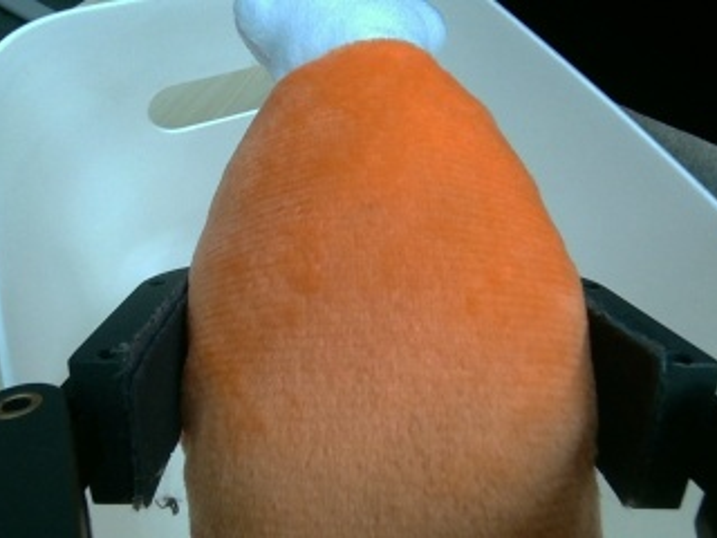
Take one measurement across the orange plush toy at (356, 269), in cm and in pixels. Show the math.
Real size ≈ 6.1 cm
Endpoints: (191, 269), (574, 269)
Size in pixels = 574 − 191 = 383 px
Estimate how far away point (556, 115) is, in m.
0.189
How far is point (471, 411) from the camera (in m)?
0.062
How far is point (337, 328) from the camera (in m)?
0.065
